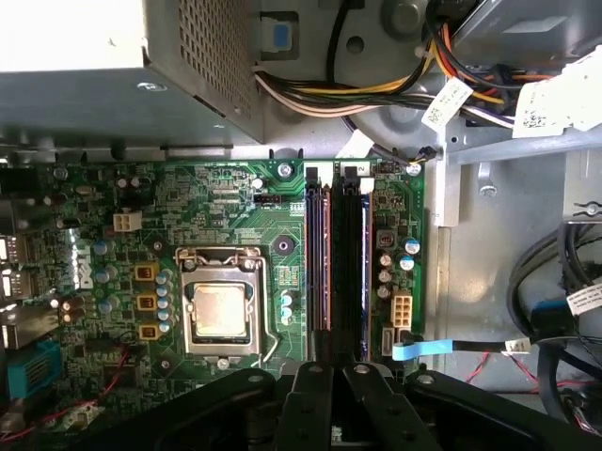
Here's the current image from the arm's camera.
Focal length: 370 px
Q: what's the real distance the spot at (245, 216) to the processor @ (223, 313)
[meters] No need to be exact.
A: Roughly 0.06 m
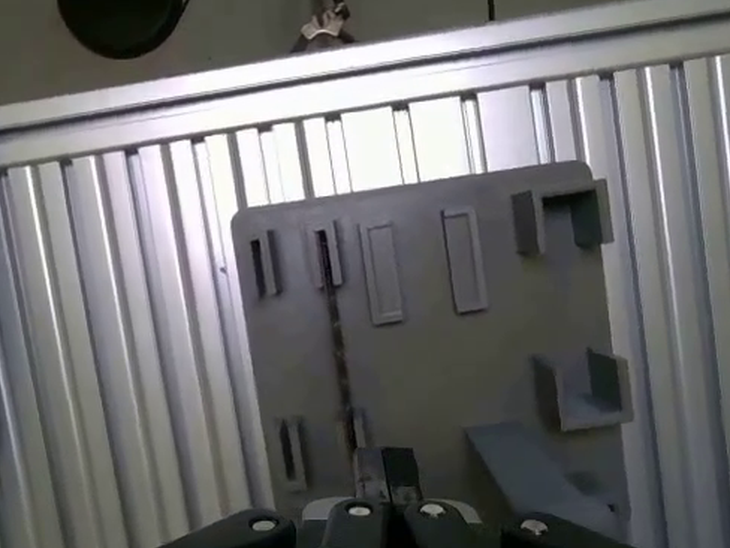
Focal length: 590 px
Q: what's the real distance the grey plastic tray @ (452, 372) to the spot at (24, 193)
[meters] No need to be exact.
A: Roughly 0.27 m
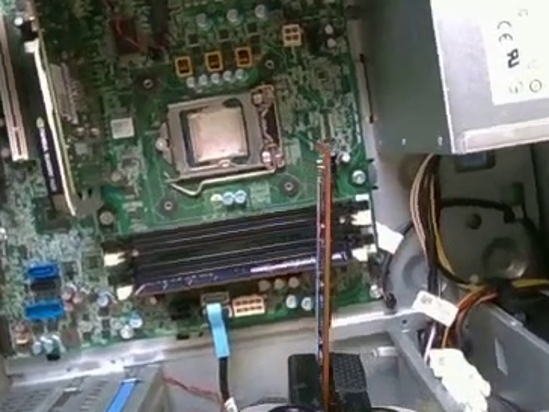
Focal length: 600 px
Q: what's the real distance the spot at (97, 97) to the silver processor @ (219, 136)
[meters] No need to be exact.
A: Roughly 0.08 m
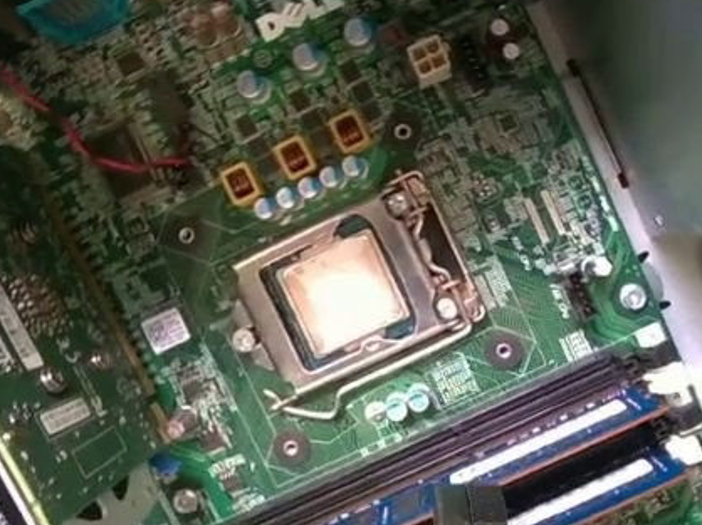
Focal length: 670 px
Q: what's the real distance the silver processor @ (346, 299) to the spot at (553, 488)
[meters] No need to be exact.
A: Roughly 0.08 m
